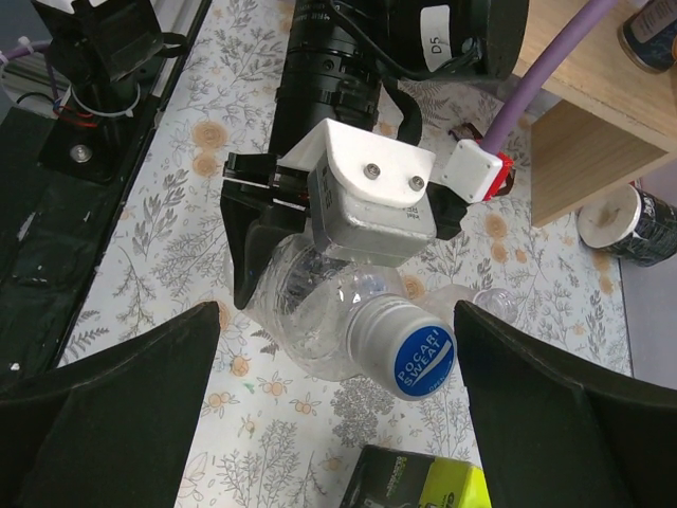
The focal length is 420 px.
Picture-wise, does getting the green Gillette box located at (391, 478) to the cap located at (403, 346) require moving it down or up? up
width of the cap located at (403, 346) less than 9 centimetres? (yes/no) yes
Benchmarked against the cap located at (403, 346), is the green Gillette box located at (391, 478) farther or closer from the viewer's standpoint? farther
